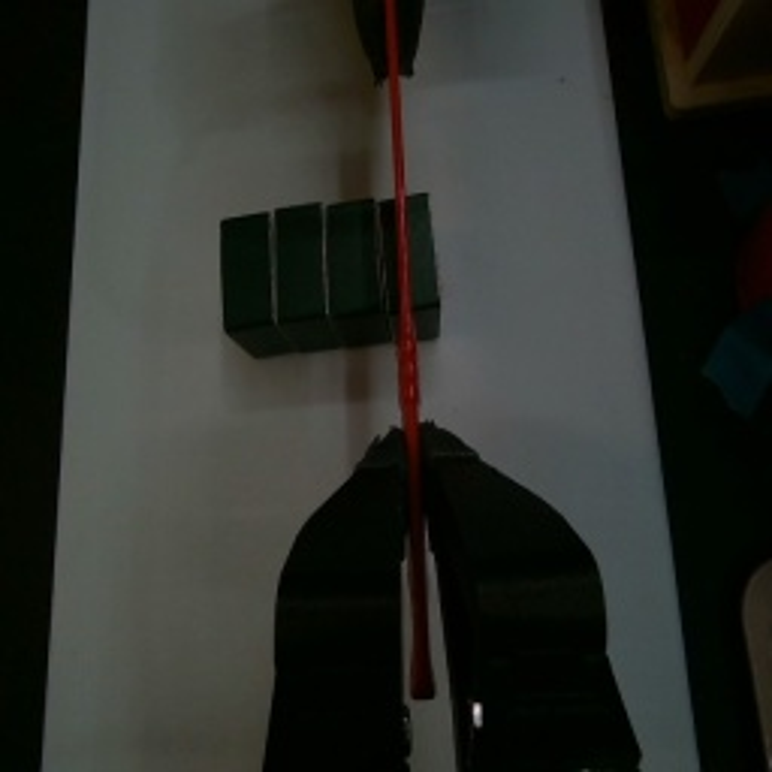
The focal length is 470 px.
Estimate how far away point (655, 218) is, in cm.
21.2
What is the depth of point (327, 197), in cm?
23.1
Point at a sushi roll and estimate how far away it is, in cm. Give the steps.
Location: (315, 272)
Edge pixels: (277, 281), (328, 275)
Size in the image = sqrt((328 - 277)^2 + (281 - 275)^2) = 51 px
True size ≈ 2.0 cm
Distance from the camera = focal length * true size / size in the image = 470 * 2.0 / 51 = 18.4 cm
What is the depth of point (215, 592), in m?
0.206
